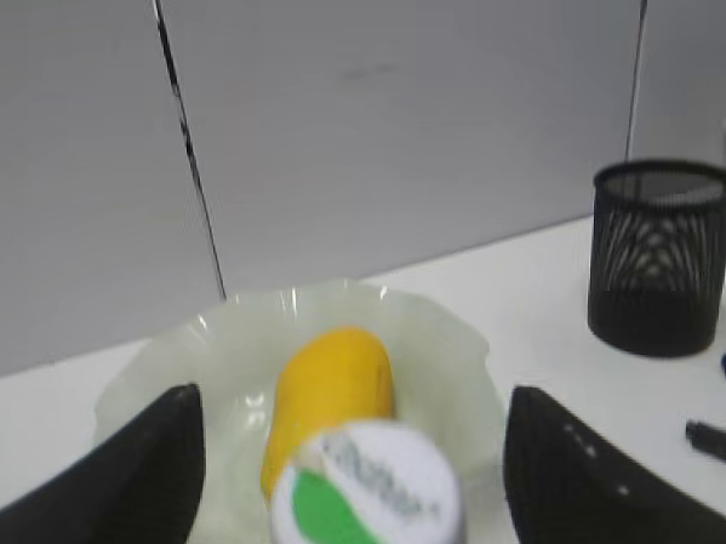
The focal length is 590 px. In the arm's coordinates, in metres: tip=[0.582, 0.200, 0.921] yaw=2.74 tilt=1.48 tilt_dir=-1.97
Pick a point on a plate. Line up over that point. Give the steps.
Plate: pixel (234, 350)
Spot straight below the gripper: (351, 444)
Gap right in the picture ≈ -0.078 m
Gap up in the picture ≈ 0.223 m
Picture right, in the arm's axes = (cos(yaw), sin(yaw)) = (cos(2.74), sin(2.74)) = (-0.920, 0.391)
Picture up, in the arm's axes = (-sin(yaw), cos(yaw)) = (-0.391, -0.920)
Move = gap right · picture right + gap up · picture up = -0.078 · (-0.920, 0.391) + 0.223 · (-0.391, -0.920) = (-0.015, -0.236) m
Target = tip + move = (0.582, 0.200) + (-0.015, -0.236) = (0.567, -0.036) m
Length of the move = √((-0.015)² + (-0.236)²) = 0.236 m
Already lined up (within 0.02 m)? 0.236 ≥ 0.02, so no
